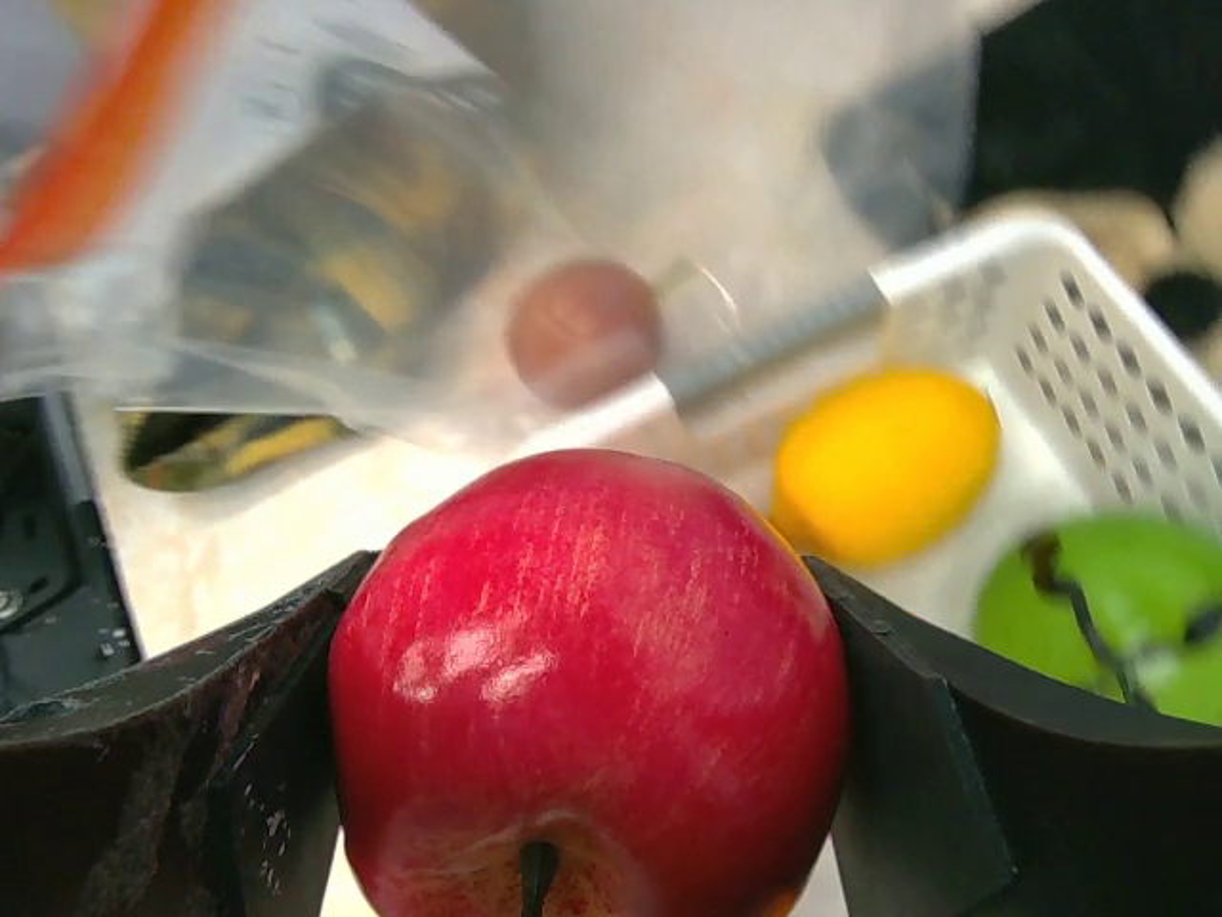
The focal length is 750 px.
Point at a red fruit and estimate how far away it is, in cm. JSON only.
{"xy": [587, 660], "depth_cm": 8.5}
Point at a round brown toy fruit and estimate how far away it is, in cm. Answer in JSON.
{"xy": [587, 319], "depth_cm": 30.1}
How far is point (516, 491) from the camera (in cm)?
10.2
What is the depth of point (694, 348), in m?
0.353
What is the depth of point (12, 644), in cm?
36.8
